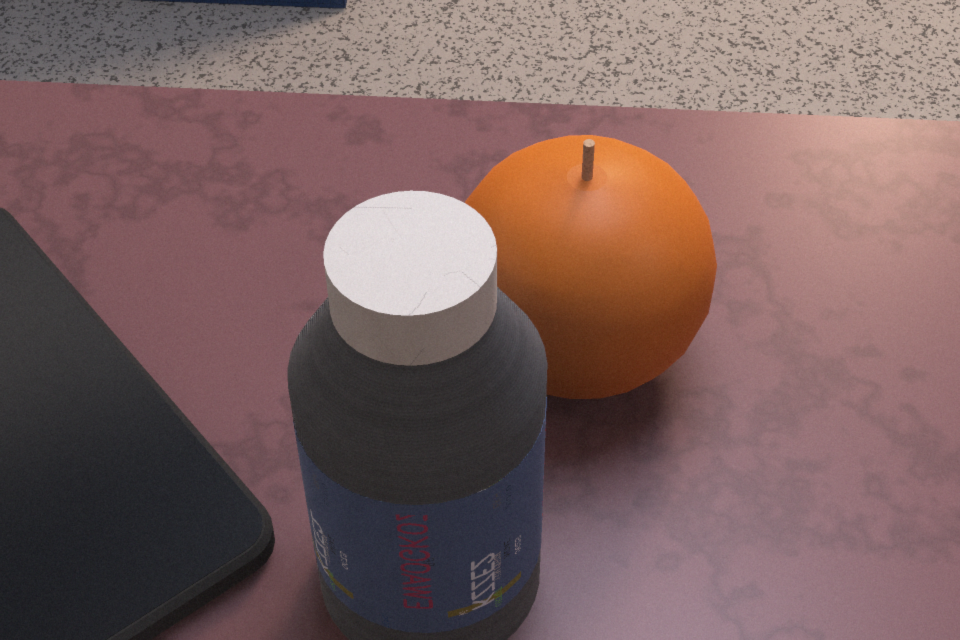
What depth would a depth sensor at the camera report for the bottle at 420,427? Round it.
27 cm
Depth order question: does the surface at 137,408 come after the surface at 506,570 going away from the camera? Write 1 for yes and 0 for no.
1
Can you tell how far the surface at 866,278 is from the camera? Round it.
40 cm
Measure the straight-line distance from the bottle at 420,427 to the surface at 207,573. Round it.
9 cm
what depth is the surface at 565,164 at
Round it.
35 cm
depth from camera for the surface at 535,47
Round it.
147 cm
